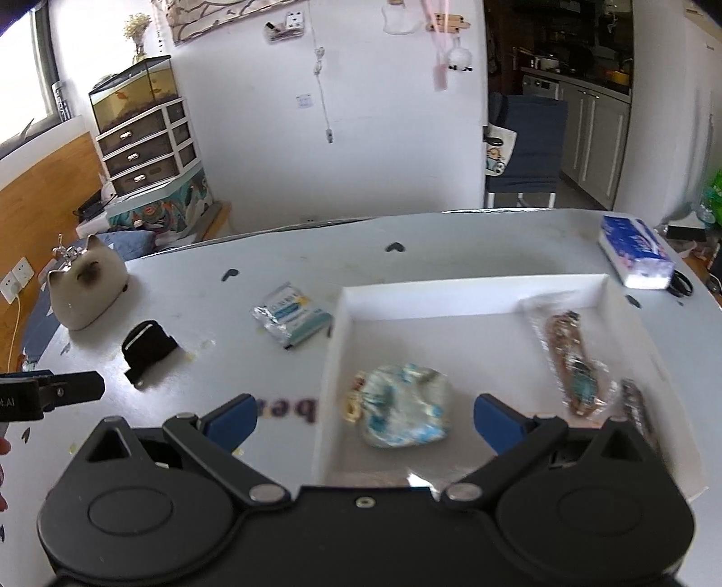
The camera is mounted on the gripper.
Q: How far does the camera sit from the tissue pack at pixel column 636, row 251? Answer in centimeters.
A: about 33.9 cm
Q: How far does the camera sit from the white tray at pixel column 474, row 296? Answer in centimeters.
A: about 35.1 cm
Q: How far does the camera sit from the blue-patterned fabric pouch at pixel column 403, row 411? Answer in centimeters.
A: about 25.0 cm
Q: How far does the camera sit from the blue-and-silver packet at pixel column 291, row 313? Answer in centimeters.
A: about 39.4 cm
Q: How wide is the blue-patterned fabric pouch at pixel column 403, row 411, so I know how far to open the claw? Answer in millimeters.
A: about 82 mm
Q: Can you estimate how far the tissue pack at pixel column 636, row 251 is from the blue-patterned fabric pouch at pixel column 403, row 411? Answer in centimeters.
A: about 37.9 cm
